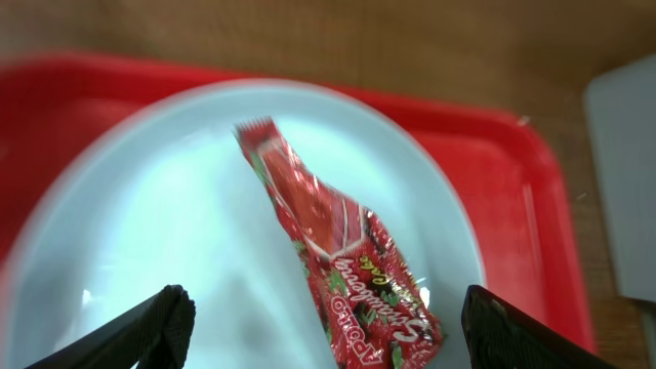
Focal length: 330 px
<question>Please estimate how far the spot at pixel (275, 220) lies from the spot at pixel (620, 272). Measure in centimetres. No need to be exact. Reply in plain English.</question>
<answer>The 3D distance between the spot at pixel (275, 220) and the spot at pixel (620, 272) comes to 24 centimeters.</answer>
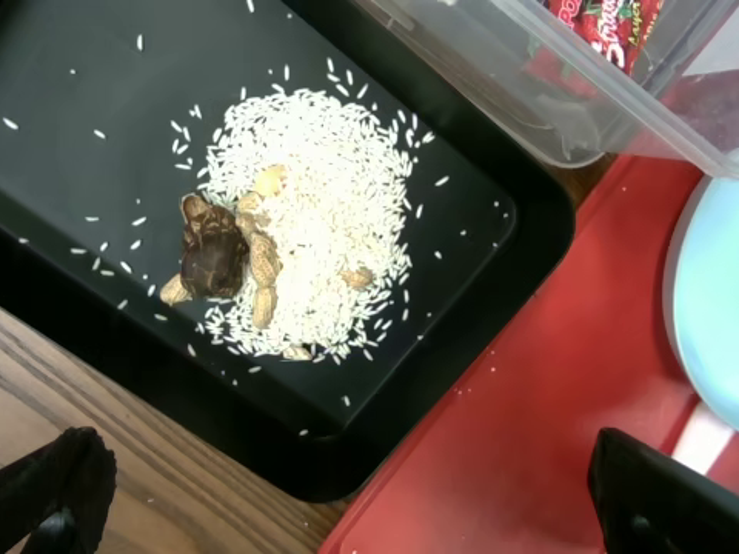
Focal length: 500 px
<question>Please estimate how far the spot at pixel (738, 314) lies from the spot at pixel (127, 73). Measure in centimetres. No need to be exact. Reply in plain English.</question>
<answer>The 3D distance between the spot at pixel (738, 314) and the spot at pixel (127, 73) comes to 33 centimeters.</answer>
